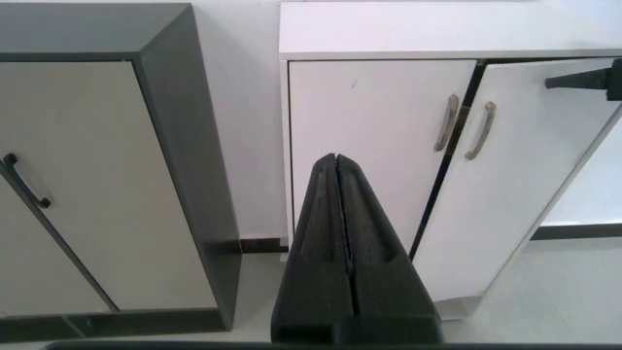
depth of the spot at (x=71, y=22) (metres) = 0.460
the pale floor at (x=544, y=301) z distance from camera (metres) = 0.914
measured depth of the spot at (x=135, y=204) (metres) = 0.517
the spot at (x=253, y=57) vs the spot at (x=328, y=64) farther = spot at (x=253, y=57)
nearer of the spot at (x=229, y=15) and the spot at (x=533, y=61) = spot at (x=533, y=61)
the spot at (x=194, y=78) camera distance (metres) = 0.579
